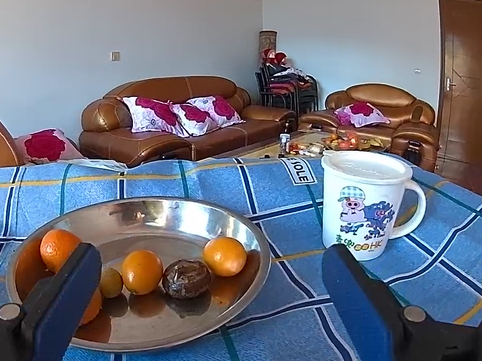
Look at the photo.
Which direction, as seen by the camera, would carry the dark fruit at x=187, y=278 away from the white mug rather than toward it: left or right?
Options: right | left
left
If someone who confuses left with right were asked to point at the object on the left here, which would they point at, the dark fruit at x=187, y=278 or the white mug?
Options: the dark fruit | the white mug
the white mug
